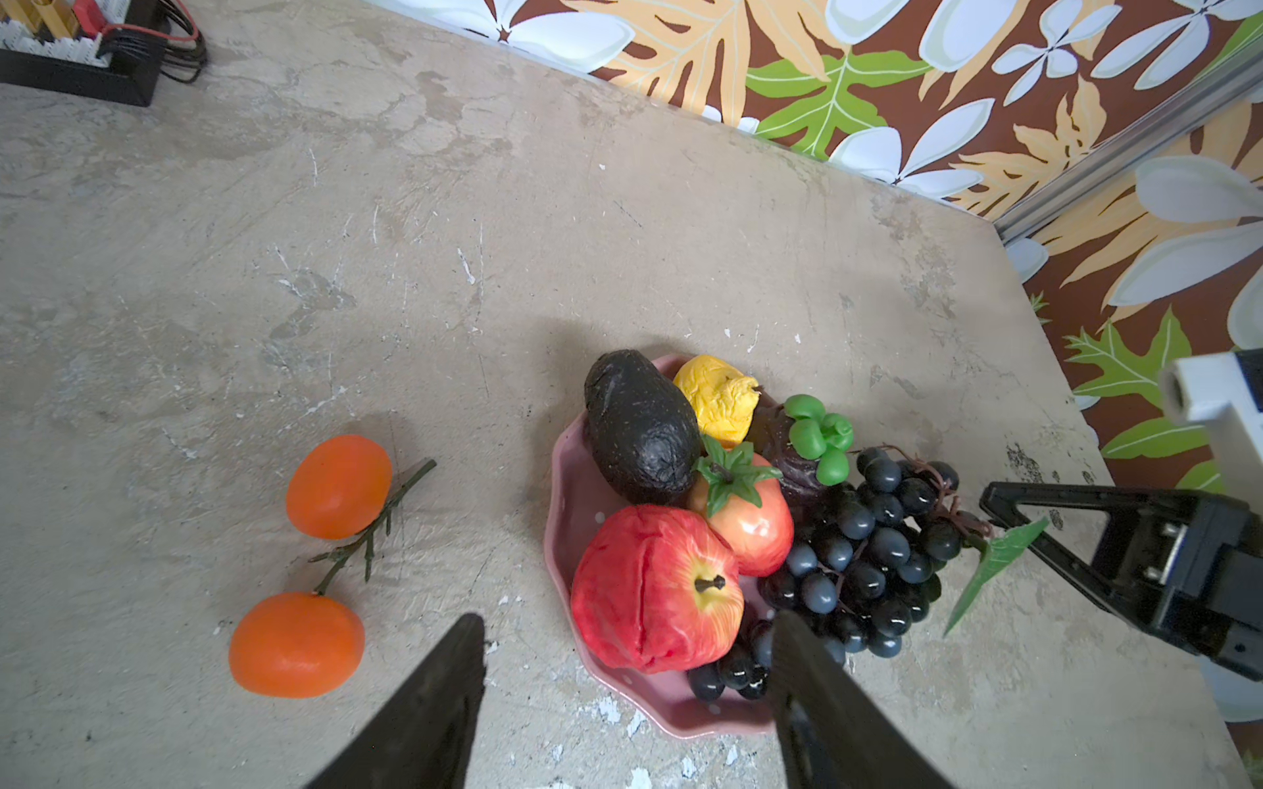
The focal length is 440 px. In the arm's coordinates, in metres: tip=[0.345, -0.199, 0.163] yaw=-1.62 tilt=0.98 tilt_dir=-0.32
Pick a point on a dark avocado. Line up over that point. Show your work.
Dark avocado: pixel (642, 420)
Going straight down, the gripper lands at: (511, 637)
Offset right in the image ≈ 0.043 m
Offset up in the image ≈ 0.088 m
Image right, in the arm's axes = (cos(yaw), sin(yaw)) = (cos(-1.62), sin(-1.62)) = (-0.049, -0.999)
Image up, in the arm's axes = (-sin(yaw), cos(yaw)) = (0.999, -0.049)
Move = offset right * image right + offset up * image up = 0.043 * (-0.049, -0.999) + 0.088 * (0.999, -0.049) = (0.086, -0.047) m
Goal = tip + move = (0.345, -0.199) + (0.086, -0.047) = (0.431, -0.246) m
Length of the move = sqrt(0.086^2 + (-0.047)^2) = 0.098 m
Lined up to begin with (within 0.02 m)? 0.098 >= 0.02, so no
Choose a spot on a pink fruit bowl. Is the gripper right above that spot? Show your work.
Pink fruit bowl: pixel (585, 500)
Going straight down, the gripper lands at: (511, 637)
Offset right in the image ≈ 0.032 m
Offset up in the image ≈ 0.064 m
Image right, in the arm's axes = (cos(yaw), sin(yaw)) = (cos(-1.62), sin(-1.62)) = (-0.049, -0.999)
Image up, in the arm's axes = (-sin(yaw), cos(yaw)) = (0.999, -0.049)
Move = offset right * image right + offset up * image up = 0.032 * (-0.049, -0.999) + 0.064 * (0.999, -0.049) = (0.062, -0.035) m
Goal = tip + move = (0.345, -0.199) + (0.062, -0.035) = (0.407, -0.234) m
Length of the move = sqrt(0.062^2 + (-0.035)^2) = 0.071 m
Lined up (within 0.02 m)? 0.071 >= 0.02, so no
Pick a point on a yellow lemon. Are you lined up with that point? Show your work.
Yellow lemon: pixel (721, 392)
Going straight down, the gripper lands at: (511, 637)
Offset right in the image ≈ 0.094 m
Offset up in the image ≈ 0.114 m
Image right, in the arm's axes = (cos(yaw), sin(yaw)) = (cos(-1.62), sin(-1.62)) = (-0.049, -0.999)
Image up, in the arm's axes = (-sin(yaw), cos(yaw)) = (0.999, -0.049)
Move = offset right * image right + offset up * image up = 0.094 * (-0.049, -0.999) + 0.114 * (0.999, -0.049) = (0.109, -0.099) m
Goal = tip + move = (0.345, -0.199) + (0.109, -0.099) = (0.454, -0.298) m
Length of the move = sqrt(0.109^2 + (-0.099)^2) = 0.147 m
Lined up (within 0.02 m)? 0.147 >= 0.02, so no
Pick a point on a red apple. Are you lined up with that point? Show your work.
Red apple: pixel (655, 593)
Going straight down, the gripper lands at: (511, 637)
Offset right in the image ≈ 0.042 m
Offset up in the image ≈ 0.015 m
Image right, in the arm's axes = (cos(yaw), sin(yaw)) = (cos(-1.62), sin(-1.62)) = (-0.049, -0.999)
Image up, in the arm's axes = (-sin(yaw), cos(yaw)) = (0.999, -0.049)
Move = offset right * image right + offset up * image up = 0.042 * (-0.049, -0.999) + 0.015 * (0.999, -0.049) = (0.013, -0.043) m
Goal = tip + move = (0.345, -0.199) + (0.013, -0.043) = (0.358, -0.242) m
Length of the move = sqrt(0.013^2 + (-0.043)^2) = 0.045 m
Lined up (within 0.02 m)? 0.045 >= 0.02, so no
